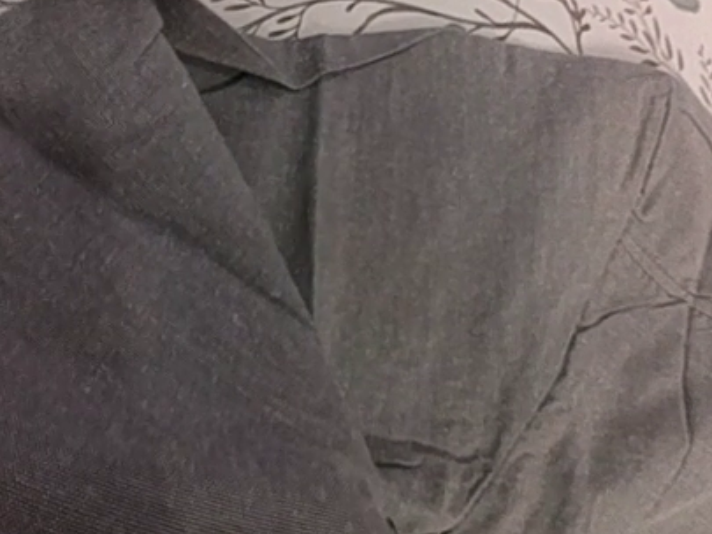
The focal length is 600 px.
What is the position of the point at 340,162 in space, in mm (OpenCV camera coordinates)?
(-4, -28, 161)

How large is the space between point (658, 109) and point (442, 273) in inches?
4.41

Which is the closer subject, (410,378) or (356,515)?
(356,515)

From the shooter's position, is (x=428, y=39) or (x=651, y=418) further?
(x=651, y=418)

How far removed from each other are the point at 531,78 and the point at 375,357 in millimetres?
103

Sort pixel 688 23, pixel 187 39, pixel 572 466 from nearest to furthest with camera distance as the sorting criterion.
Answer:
pixel 187 39
pixel 572 466
pixel 688 23

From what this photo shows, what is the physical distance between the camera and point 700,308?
0.698 feet

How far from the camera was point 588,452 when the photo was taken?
0.193 meters

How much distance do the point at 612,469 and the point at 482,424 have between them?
0.060 meters

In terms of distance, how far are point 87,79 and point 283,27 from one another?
63mm

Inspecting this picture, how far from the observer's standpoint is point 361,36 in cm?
16.4

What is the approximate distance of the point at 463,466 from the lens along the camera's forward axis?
0.176 m

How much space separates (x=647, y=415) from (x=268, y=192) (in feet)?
0.520

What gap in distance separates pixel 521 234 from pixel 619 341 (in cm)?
5.9

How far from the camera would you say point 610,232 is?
0.643 feet

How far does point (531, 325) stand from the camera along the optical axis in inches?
7.27

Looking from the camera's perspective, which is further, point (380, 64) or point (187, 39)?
point (380, 64)

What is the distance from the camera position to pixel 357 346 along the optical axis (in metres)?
0.163

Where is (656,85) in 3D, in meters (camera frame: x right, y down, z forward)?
(0.116, -0.069, 0.203)

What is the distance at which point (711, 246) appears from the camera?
0.216 meters

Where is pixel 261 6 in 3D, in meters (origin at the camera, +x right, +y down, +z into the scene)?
(-0.026, -0.072, 0.154)

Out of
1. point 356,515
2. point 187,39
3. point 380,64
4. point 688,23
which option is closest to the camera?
point 356,515

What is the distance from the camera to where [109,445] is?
3.77 inches
